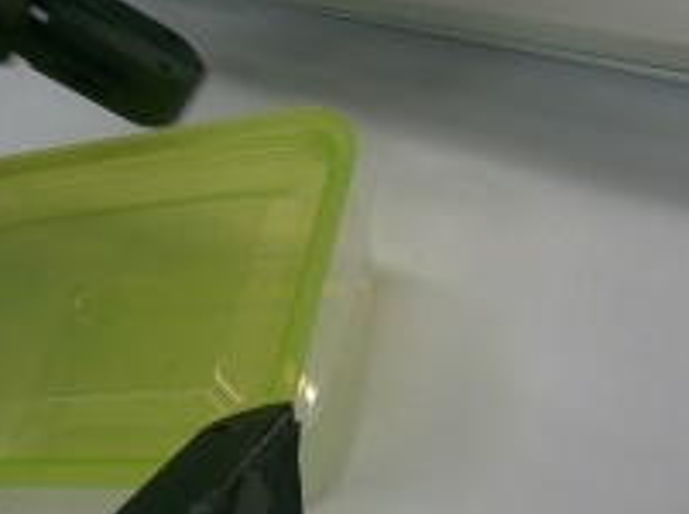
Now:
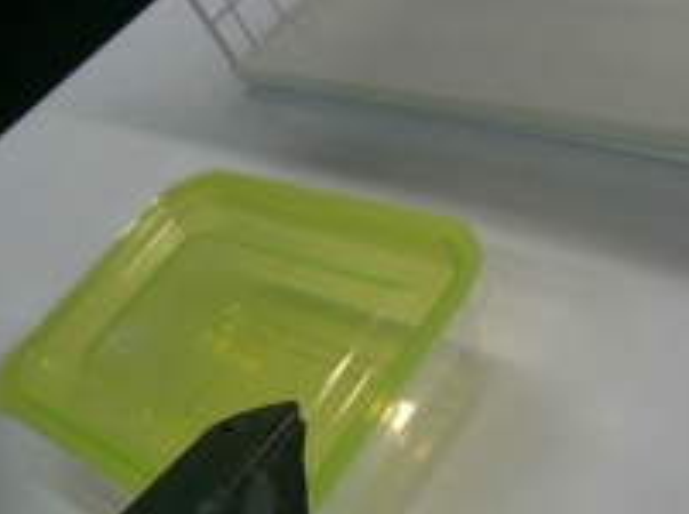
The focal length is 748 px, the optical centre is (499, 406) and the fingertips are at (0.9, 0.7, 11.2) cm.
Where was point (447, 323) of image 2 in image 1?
[335, 240]
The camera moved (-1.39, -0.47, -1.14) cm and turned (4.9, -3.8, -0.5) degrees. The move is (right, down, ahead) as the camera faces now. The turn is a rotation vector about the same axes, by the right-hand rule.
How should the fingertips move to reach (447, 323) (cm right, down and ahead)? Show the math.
Match in image 1: (335, 240)
Lens distortion: small
Without the rotation = (335, 240) rotated by (-4.9, 3.8, 0.5) degrees = (390, 306)
Disparity in x = 390 - 447 = -57 px
Pixels from centre = 390 - 499 = -109 px
Depth = (focal length * move right - pixels from centre * move ahead) / disparity = (748 * (-1.39) - (-109) * (-1.14)) / (-57) = (-1039.72 - 124.26) / (-57) = -1163.98 / (-57) = 20.4 cm
Right of the camera = (x - centre x) * depth / focal length = (447 - 499) * 20.4 / 748 = -1.4 cm
Down from the camera = (y - centre y) * depth / focal length = (323 - 406) * 20.4 / 748 = -2.3 cm
From the fingertips = (right, down, depth) - fingertips = (-1.4, -2.3, 20.4) - (0.9, 0.7, 11.2) = (-2.3, -3.0, 9.2) cm
Between the fingers? no
